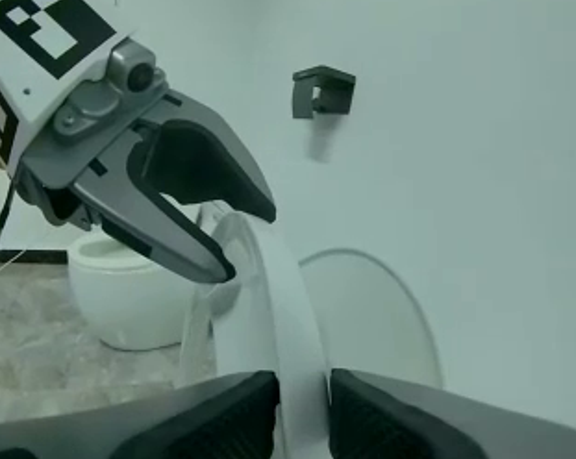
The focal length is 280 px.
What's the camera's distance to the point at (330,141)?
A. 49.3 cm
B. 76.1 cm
B
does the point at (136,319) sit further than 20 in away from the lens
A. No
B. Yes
B
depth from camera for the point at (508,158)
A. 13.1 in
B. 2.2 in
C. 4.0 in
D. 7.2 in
A
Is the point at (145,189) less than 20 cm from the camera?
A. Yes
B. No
A
